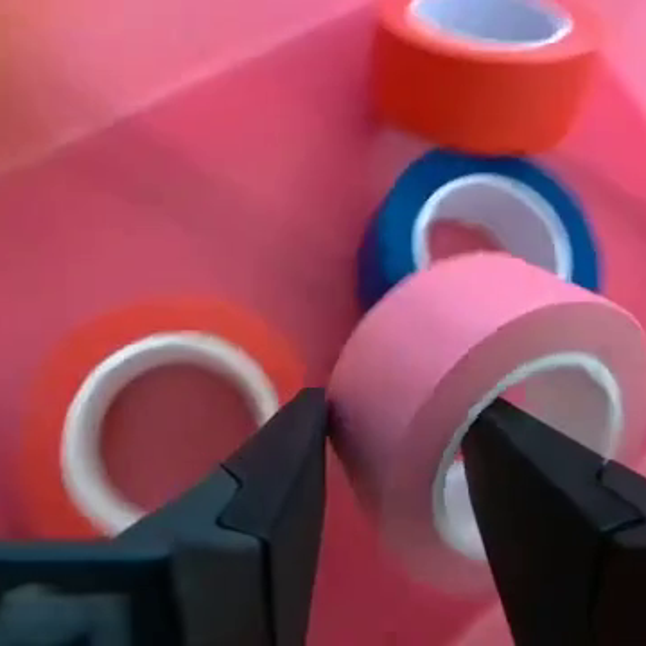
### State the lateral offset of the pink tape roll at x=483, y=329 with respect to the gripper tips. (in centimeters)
Close to 1.1 centimeters right.

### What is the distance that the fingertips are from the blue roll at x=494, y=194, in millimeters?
Approximately 74 millimeters.

